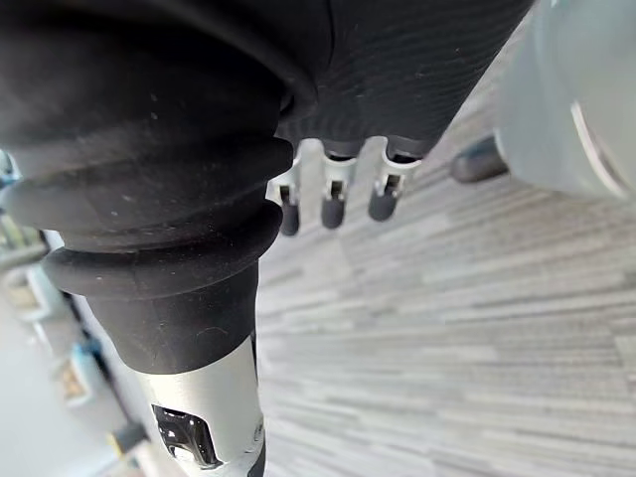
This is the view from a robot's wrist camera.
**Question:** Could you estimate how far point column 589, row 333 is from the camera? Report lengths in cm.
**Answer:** 54 cm

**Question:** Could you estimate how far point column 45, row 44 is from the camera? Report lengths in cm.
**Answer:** 5 cm

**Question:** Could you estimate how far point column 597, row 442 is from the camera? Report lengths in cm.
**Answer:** 59 cm

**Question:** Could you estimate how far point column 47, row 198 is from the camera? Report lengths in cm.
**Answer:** 6 cm

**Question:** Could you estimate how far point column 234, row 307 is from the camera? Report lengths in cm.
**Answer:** 9 cm

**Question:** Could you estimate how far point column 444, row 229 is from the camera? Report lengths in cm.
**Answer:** 65 cm

